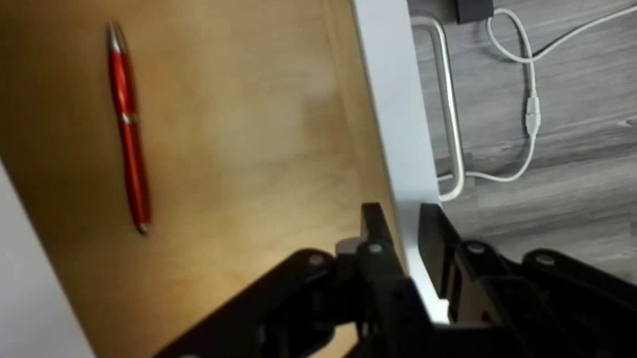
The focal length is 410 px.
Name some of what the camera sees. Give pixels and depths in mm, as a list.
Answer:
- shiny metal bar handle (448, 103): 247 mm

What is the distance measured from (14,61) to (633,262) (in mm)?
1246

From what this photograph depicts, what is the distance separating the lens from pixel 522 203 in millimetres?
978

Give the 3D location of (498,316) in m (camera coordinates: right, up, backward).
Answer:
(0.040, -0.030, -0.090)

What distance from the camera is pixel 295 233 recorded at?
11.05 inches

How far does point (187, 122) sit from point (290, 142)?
2.64 inches

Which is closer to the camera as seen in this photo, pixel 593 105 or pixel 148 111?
pixel 148 111

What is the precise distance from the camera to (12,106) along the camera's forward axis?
0.267 meters

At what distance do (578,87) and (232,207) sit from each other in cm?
91.1

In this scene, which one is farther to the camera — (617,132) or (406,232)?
(617,132)

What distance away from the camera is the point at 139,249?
29.3cm

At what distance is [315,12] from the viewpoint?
9.59 inches

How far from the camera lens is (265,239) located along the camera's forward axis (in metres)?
0.285

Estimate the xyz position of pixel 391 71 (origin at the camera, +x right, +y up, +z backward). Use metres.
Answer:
(0.028, 0.041, -0.159)

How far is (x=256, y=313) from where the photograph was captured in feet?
0.317

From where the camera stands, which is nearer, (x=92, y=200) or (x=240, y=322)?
(x=240, y=322)

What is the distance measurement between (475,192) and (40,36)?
2.985 feet

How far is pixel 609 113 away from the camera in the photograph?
91.3 centimetres
